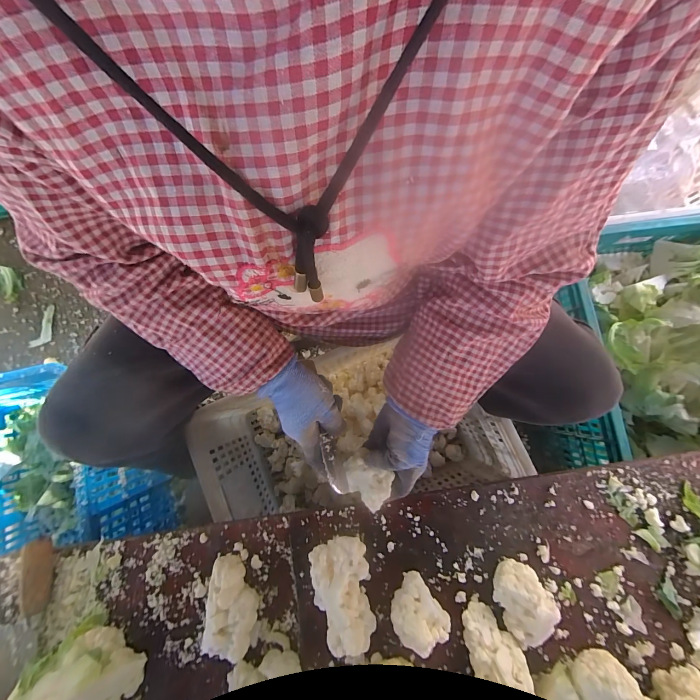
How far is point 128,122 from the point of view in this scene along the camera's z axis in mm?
131

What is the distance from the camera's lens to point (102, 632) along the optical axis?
1.198ft

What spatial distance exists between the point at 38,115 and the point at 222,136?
76 mm

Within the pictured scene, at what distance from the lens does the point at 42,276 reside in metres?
0.830

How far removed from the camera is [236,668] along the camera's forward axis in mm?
365

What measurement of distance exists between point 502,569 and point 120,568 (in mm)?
477

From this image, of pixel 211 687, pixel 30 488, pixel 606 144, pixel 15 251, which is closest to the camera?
pixel 606 144

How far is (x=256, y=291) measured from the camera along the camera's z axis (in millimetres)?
190

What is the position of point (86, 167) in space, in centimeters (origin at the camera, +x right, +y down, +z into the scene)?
(-12.0, -8.3, 14.2)

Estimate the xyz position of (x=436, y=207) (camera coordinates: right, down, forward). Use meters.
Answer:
(0.044, -0.072, 0.159)

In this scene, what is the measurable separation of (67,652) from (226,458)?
0.291m

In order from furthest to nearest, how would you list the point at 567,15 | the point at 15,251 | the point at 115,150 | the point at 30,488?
the point at 15,251 > the point at 30,488 > the point at 115,150 > the point at 567,15

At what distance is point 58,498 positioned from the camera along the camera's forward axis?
2.291 ft

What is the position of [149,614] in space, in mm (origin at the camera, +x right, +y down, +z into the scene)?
(-250, 331, 391)

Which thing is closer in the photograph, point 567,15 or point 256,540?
point 567,15

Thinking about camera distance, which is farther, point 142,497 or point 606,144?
point 142,497

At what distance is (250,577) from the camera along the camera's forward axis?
39.3 cm

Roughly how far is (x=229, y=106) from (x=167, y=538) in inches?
19.04

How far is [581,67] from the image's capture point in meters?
0.116

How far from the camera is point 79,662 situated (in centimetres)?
32.7

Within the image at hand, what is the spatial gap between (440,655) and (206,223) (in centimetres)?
52.0

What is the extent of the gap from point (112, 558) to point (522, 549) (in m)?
0.526
